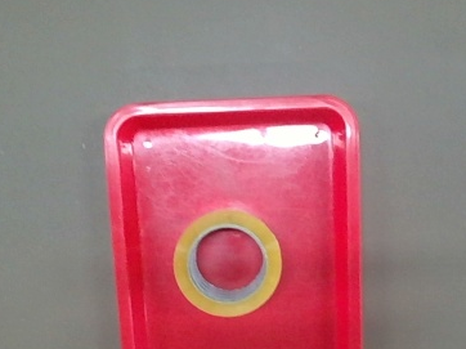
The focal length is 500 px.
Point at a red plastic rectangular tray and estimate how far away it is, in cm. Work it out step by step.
Pixel: (133, 262)
Opposite edges: (115, 258), (361, 247)
Apparent size = √((361 − 115)² + (258 − 247)²) = 246 px
Actual size ≈ 26.4 cm
Distance from the camera = focal length × actual size / apparent size = 500 × 26.4 / 246 = 53.7 cm
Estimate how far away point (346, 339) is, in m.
0.563
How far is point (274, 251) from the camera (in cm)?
52.0
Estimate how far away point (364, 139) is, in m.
0.548
